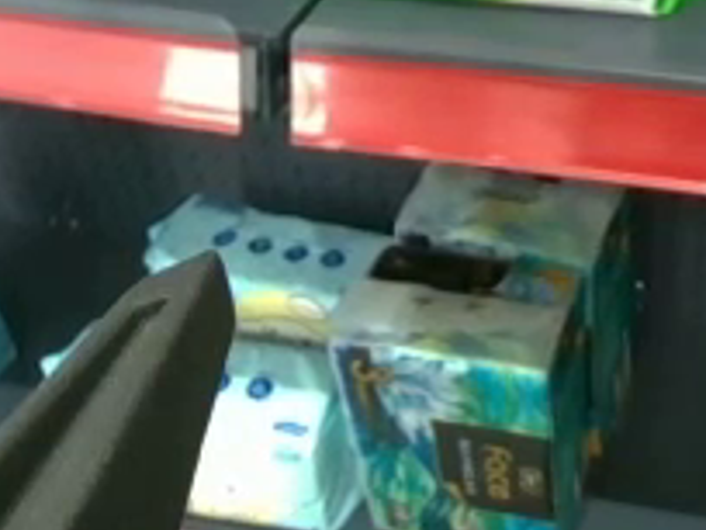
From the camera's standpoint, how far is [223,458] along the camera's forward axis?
740 millimetres

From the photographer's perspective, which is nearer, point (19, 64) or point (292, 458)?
point (19, 64)

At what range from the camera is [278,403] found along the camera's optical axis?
28.64 inches

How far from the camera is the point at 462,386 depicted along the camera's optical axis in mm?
633

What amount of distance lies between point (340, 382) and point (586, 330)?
0.493 feet

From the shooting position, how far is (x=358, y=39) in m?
0.489

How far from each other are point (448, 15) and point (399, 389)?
0.236 meters

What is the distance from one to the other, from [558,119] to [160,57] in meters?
0.178

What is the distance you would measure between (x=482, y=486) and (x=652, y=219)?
0.254m

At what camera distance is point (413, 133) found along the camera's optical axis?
0.483 meters

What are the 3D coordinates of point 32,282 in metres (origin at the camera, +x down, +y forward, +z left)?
(0.017, 0.973, 0.245)

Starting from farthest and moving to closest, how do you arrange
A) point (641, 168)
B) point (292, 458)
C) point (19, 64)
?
1. point (292, 458)
2. point (19, 64)
3. point (641, 168)

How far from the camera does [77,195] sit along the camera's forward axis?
998mm

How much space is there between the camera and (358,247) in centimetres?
82.8

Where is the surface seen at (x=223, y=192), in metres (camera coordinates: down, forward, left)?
(-0.055, 0.938, 0.094)

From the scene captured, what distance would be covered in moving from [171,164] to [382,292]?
33.4cm

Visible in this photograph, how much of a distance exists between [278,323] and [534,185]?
206mm

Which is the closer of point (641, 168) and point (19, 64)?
point (641, 168)

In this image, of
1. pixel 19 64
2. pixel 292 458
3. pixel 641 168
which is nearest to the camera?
pixel 641 168

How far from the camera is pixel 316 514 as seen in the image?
734 millimetres

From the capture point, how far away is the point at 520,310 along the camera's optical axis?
63.7cm

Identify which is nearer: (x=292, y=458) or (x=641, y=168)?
(x=641, y=168)

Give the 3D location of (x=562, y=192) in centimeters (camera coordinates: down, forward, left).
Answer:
(-4.7, 72.5, -13.8)
